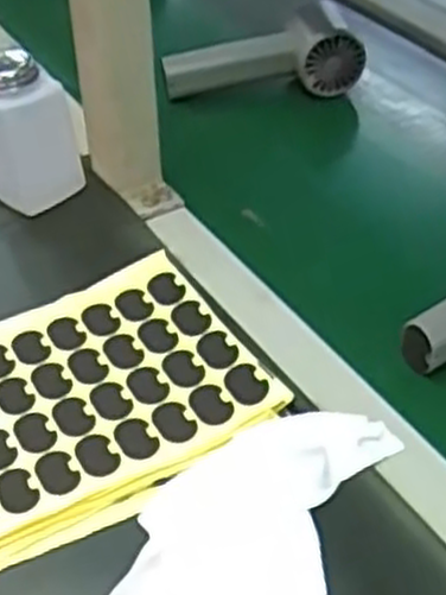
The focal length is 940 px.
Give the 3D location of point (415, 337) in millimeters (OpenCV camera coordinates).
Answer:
(104, 22, 510)

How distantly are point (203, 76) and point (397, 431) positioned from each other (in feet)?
1.300

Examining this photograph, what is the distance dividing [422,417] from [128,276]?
197mm

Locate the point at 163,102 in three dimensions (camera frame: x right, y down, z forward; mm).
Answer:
(-48, -155, 781)

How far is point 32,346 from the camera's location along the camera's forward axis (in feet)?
1.802

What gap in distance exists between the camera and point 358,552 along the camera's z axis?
424mm

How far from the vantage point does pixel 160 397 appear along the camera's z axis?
1.665 ft

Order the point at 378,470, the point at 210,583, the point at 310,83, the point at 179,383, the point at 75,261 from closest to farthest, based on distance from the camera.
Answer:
the point at 210,583, the point at 378,470, the point at 179,383, the point at 75,261, the point at 310,83

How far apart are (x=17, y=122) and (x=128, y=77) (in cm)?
7.9

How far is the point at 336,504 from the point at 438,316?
5.05 inches

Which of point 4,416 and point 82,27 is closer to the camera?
point 4,416

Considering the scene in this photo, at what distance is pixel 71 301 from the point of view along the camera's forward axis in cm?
56.9

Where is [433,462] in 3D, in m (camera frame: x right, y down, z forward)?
(0.103, 0.081, 0.456)

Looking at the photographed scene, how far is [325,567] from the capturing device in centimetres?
42.1

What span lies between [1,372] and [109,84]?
220 millimetres

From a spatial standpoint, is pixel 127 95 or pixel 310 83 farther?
pixel 310 83

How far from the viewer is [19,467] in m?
0.473

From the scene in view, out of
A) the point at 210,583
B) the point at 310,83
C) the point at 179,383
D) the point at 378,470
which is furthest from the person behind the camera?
the point at 310,83

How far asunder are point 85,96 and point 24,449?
276 mm

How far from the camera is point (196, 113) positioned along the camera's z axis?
78.9cm

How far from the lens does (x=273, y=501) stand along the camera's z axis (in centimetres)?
43.5

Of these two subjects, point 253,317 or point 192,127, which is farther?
point 192,127

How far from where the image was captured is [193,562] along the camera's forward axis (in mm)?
412
